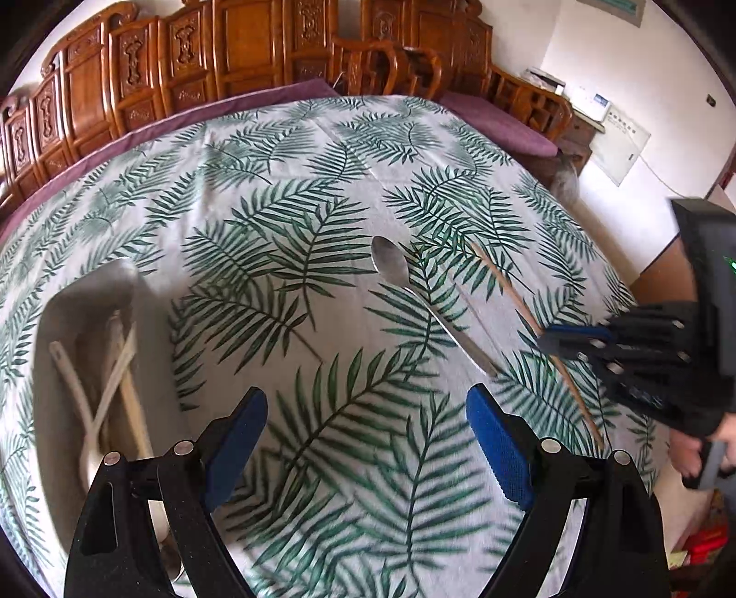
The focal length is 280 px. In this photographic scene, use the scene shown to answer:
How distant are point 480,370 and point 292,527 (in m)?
0.17

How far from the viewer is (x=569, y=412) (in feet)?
0.60

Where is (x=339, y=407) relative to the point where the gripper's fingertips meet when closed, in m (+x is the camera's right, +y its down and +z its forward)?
(-0.018, 0.025, 0.041)

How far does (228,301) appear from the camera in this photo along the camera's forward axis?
19.9 centimetres

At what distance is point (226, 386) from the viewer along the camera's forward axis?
0.549ft

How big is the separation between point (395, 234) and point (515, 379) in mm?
164

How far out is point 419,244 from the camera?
0.828 ft

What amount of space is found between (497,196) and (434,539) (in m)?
0.37

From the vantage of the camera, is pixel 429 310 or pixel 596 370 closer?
pixel 596 370

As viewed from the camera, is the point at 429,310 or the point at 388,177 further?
the point at 388,177

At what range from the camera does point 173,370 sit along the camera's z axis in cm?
16.5

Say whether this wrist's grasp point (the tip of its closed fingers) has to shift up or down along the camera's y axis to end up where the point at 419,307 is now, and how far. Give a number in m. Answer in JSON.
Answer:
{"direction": "up", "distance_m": 0.039}

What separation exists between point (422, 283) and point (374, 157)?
0.681 feet

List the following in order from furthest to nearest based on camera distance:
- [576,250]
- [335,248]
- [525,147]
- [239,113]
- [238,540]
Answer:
[525,147], [239,113], [576,250], [335,248], [238,540]

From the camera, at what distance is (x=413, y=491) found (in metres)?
0.15

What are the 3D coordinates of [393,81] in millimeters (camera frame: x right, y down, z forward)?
(63, -562, 513)

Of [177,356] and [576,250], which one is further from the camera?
[576,250]

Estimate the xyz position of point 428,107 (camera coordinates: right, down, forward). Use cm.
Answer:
(13.3, -45.0, 48.9)

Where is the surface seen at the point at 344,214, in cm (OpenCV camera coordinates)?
(-2.2, -9.5, 26.1)

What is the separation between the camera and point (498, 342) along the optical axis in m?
0.21

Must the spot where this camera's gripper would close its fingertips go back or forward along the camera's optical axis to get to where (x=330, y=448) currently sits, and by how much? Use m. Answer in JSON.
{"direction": "forward", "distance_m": 0.027}

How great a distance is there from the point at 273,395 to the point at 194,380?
5.9 cm

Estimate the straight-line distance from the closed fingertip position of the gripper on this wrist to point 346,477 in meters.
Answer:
0.07

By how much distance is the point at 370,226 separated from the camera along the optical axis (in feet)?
0.84

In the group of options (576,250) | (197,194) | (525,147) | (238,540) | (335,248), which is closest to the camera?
(238,540)

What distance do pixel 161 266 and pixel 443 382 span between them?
0.849 ft

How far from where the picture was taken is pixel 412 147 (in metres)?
0.36
